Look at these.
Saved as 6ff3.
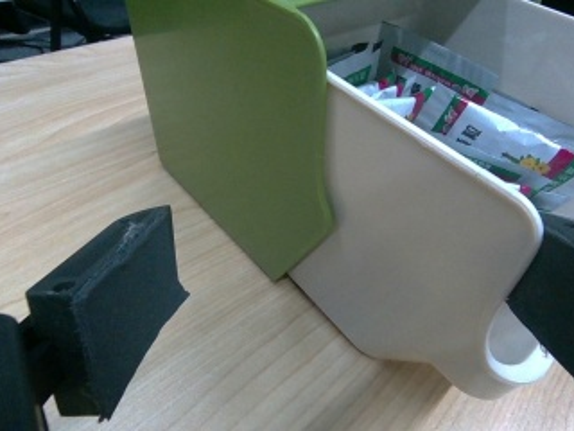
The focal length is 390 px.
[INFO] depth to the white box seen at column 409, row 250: 96mm.
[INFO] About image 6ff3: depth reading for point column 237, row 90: 142mm.
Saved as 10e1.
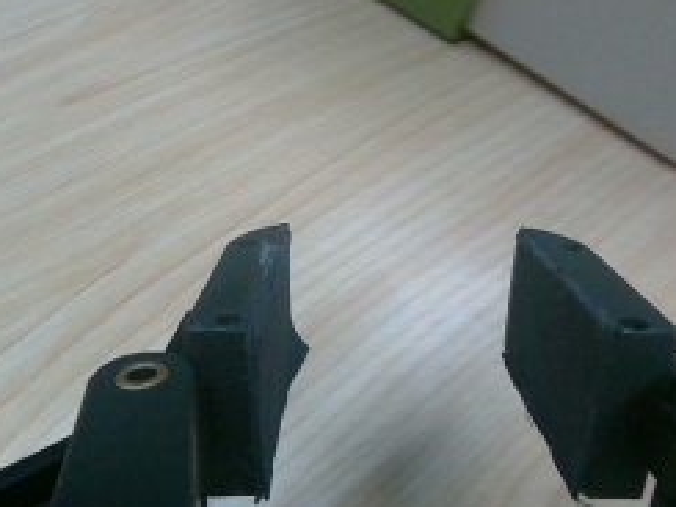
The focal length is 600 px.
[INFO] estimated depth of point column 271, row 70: 231mm.
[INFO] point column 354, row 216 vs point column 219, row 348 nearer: Point column 219, row 348.
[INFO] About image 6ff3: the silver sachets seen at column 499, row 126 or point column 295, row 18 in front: Point column 295, row 18.
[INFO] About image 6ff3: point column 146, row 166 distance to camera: 254mm.
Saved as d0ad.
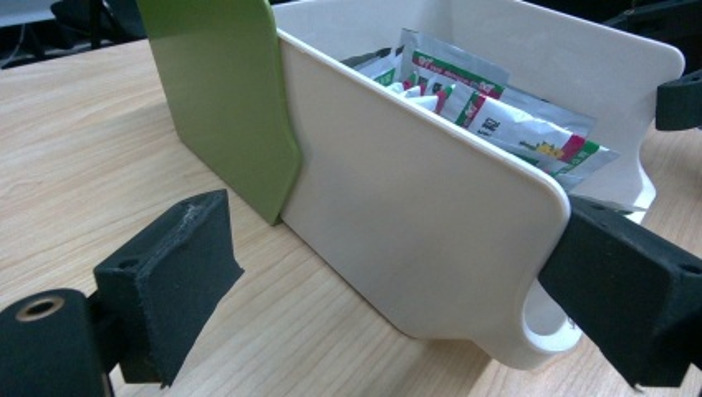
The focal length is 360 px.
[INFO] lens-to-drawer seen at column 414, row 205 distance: 104mm.
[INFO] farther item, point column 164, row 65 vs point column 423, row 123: Point column 164, row 65.
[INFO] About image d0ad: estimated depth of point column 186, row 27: 171mm.
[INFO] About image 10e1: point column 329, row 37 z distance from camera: 243mm.
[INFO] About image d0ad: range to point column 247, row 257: 195mm.
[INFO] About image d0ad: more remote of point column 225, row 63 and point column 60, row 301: Point column 225, row 63.
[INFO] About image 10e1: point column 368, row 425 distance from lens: 134mm.
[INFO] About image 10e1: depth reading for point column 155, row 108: 222mm.
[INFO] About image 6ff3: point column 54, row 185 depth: 237mm.
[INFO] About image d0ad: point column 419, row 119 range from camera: 87mm.
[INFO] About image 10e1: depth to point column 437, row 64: 223mm.
